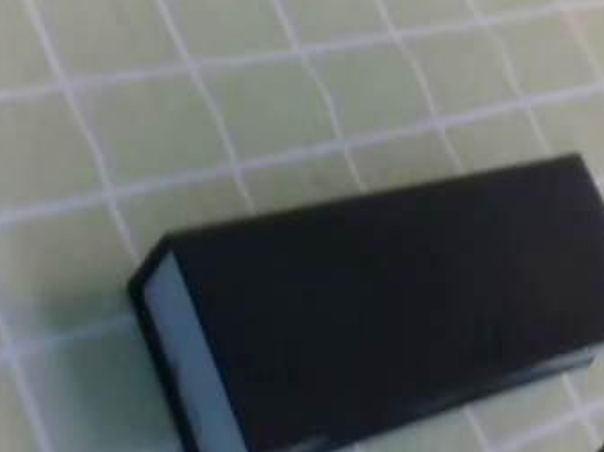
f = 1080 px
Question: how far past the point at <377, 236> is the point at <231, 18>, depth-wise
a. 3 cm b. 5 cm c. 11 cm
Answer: b

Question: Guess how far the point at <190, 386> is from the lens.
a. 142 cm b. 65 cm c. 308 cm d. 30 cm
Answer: d

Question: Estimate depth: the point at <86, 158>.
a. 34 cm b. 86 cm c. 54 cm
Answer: a

